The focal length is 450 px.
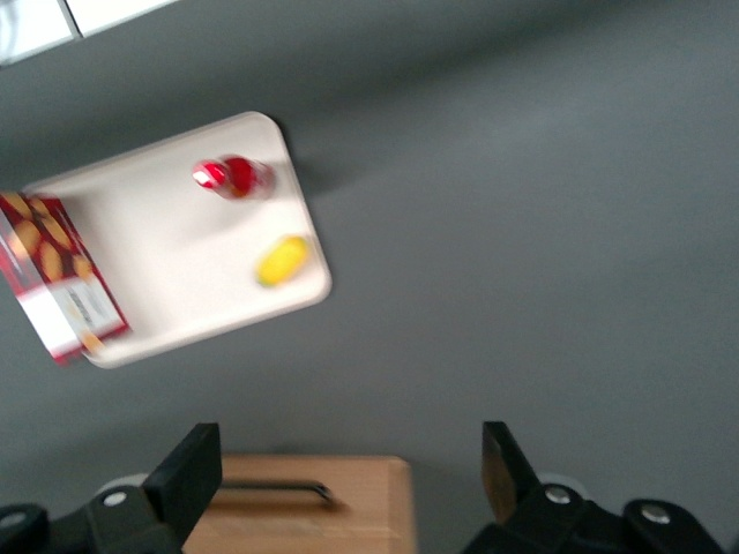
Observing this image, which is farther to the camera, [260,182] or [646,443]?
[646,443]

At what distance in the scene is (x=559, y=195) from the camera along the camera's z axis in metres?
0.61

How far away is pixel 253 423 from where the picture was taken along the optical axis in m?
0.66

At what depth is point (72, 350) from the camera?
1.732ft

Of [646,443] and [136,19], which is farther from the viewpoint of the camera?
[646,443]

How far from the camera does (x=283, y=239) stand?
0.61 m

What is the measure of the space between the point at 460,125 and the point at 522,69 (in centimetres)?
10.7

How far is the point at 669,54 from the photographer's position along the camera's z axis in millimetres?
581

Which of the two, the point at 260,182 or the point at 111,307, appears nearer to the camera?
the point at 260,182

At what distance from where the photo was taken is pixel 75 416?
65.2 cm

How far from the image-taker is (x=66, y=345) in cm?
52.5

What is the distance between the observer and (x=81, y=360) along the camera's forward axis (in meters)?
0.64

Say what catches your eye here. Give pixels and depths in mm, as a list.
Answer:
- tray (173, 249): 612 mm

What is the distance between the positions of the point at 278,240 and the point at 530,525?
1.840 feet

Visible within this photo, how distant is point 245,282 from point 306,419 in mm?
222

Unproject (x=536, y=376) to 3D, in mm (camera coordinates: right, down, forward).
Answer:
(237, 146, 652)

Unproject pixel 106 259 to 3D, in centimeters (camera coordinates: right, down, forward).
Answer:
(-37.2, -2.6, 61.2)

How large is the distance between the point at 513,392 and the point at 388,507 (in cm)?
24.3
